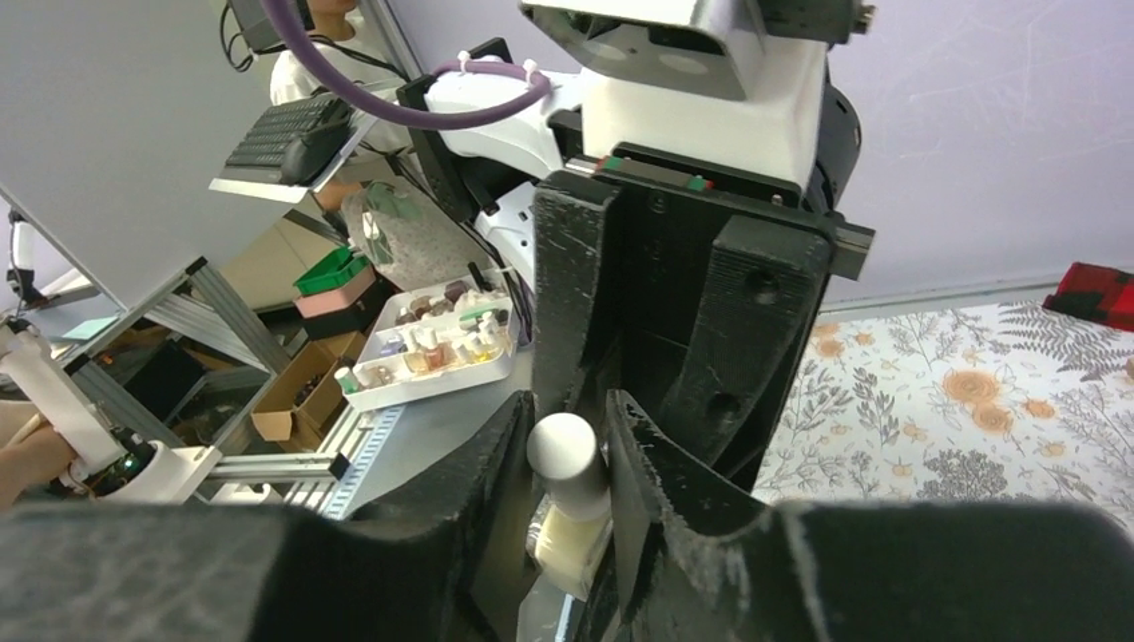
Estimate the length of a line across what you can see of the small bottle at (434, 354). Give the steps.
True size ≈ 6.6 cm
Edges: (424, 329), (440, 369)
Size in the image = √((440 − 424)² + (369 − 329)²) = 43 px
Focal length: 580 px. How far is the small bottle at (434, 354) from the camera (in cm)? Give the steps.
Depth = focal length × true size ÷ size in the image = 580 × 6.6 ÷ 43 = 89.0 cm
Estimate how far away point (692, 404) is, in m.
0.144
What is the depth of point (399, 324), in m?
1.015
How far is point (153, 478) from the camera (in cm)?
82.8
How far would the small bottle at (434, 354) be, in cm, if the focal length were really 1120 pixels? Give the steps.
Depth = focal length × true size ÷ size in the image = 1120 × 6.6 ÷ 43 = 171.9 cm
